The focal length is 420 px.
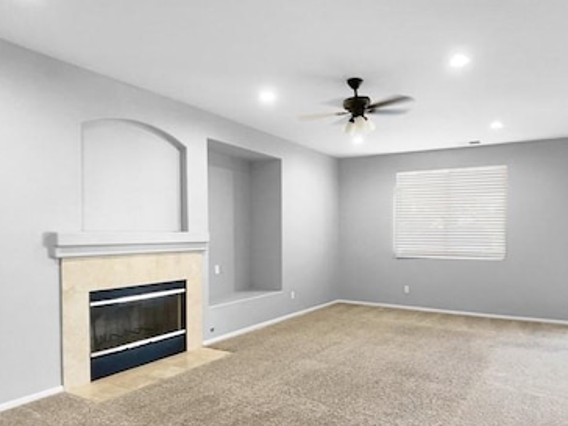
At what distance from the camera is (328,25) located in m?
3.10

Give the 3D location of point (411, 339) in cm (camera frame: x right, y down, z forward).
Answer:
(166, 165, 517)

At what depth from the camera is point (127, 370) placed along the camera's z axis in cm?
420

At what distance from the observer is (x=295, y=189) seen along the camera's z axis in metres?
6.93

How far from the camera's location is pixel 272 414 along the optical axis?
9.96 feet

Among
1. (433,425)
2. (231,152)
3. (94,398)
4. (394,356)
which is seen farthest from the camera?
(231,152)

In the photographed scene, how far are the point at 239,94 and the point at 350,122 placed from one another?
1.22m

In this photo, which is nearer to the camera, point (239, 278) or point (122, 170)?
point (122, 170)

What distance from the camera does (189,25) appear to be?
10.6ft

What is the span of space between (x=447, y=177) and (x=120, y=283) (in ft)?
17.8

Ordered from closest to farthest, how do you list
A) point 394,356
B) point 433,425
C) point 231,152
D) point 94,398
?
1. point 433,425
2. point 94,398
3. point 394,356
4. point 231,152

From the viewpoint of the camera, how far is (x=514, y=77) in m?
3.83

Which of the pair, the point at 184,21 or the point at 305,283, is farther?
the point at 305,283

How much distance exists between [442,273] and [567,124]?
2929 millimetres

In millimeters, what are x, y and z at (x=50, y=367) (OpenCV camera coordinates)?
(-1942, 1324, 3637)

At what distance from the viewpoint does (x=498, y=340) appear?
4.96m

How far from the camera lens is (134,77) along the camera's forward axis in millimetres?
4285

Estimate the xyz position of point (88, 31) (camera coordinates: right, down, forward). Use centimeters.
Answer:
(-139, -128, 340)

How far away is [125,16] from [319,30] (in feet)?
4.31

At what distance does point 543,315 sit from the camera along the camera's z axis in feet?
19.7

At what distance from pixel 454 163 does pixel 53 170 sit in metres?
5.78

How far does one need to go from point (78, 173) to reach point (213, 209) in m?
2.46

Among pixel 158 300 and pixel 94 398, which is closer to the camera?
pixel 94 398
